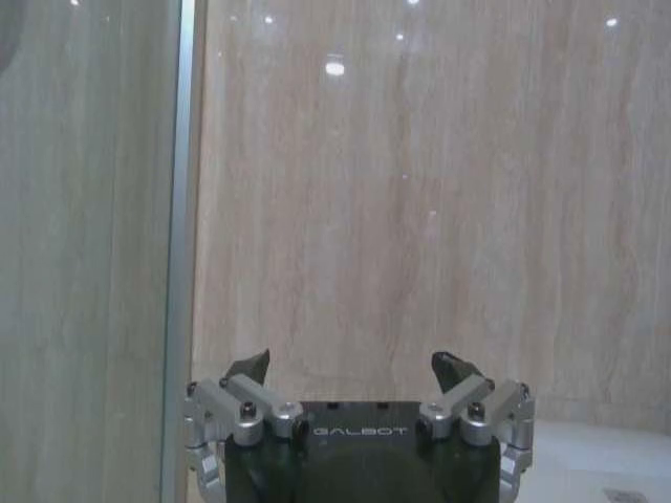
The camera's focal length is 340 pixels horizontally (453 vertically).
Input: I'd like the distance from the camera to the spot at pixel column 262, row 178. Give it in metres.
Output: approx. 0.571 metres
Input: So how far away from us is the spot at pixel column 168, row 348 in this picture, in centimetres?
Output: approx. 53.4 centimetres
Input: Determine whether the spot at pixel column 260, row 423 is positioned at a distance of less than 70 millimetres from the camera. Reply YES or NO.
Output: NO
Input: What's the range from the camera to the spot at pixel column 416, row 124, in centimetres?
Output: approx. 58.3 centimetres
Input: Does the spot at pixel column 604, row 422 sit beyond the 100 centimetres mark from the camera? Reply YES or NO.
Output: NO
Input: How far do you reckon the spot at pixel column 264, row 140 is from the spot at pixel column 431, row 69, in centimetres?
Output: approx. 30.0 centimetres
